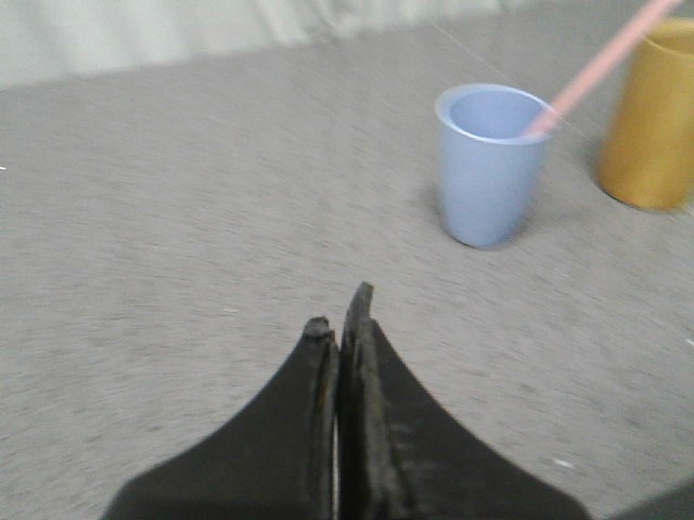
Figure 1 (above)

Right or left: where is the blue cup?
Right.

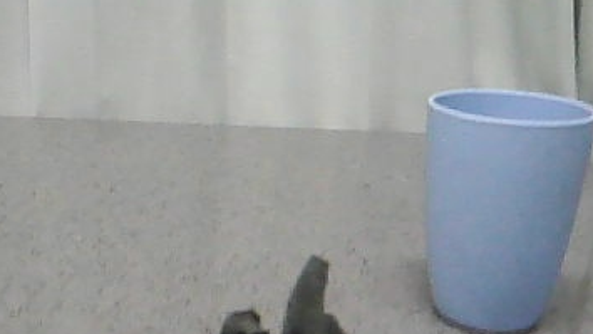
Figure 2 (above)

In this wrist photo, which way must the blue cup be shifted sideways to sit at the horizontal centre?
Left.

